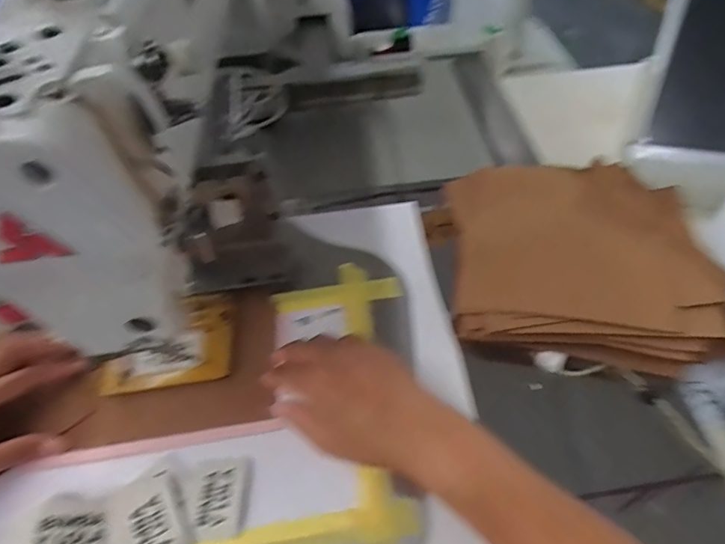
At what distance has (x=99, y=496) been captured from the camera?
37.3 centimetres

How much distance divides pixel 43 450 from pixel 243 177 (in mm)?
270

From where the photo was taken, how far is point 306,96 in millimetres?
607

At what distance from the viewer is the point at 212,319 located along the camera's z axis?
47.1 centimetres

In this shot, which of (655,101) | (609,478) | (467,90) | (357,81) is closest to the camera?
(609,478)

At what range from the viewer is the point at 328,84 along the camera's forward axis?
2.021 ft

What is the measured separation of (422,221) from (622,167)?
241 millimetres

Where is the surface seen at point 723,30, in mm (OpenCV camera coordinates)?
(390, -260, 489)

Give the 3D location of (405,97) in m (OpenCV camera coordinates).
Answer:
(0.061, -0.238, 0.662)

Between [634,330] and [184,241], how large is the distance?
0.359 metres

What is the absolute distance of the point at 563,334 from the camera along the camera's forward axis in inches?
15.68

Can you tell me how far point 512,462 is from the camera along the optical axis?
0.938 feet

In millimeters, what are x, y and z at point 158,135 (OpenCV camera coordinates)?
(-119, -81, 303)

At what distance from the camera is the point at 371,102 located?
65.3 centimetres

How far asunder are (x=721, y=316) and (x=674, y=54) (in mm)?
290

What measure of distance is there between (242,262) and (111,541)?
0.267m

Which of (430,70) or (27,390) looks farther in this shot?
(430,70)

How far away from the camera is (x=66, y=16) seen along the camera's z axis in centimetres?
30.6

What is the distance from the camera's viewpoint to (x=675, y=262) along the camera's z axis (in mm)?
457

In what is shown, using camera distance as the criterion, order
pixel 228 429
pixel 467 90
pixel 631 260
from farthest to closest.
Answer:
pixel 467 90 > pixel 631 260 > pixel 228 429

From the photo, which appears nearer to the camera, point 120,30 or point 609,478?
point 120,30

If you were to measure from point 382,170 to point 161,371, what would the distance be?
1.197 ft

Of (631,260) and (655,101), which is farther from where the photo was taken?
(655,101)
